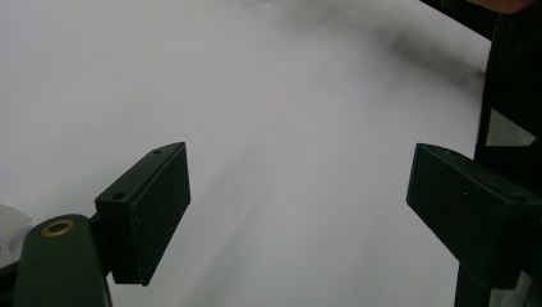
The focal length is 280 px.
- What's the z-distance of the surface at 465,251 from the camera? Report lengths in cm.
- Around 7.5 centimetres.
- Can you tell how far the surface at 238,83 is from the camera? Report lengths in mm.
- Around 244 millimetres.
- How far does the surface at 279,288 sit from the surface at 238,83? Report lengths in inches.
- Around 6.5 inches.
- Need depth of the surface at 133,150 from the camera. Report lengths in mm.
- Around 188 millimetres.
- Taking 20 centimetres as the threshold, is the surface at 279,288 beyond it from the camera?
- No.
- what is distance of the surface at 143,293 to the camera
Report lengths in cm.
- Around 14.6 centimetres.
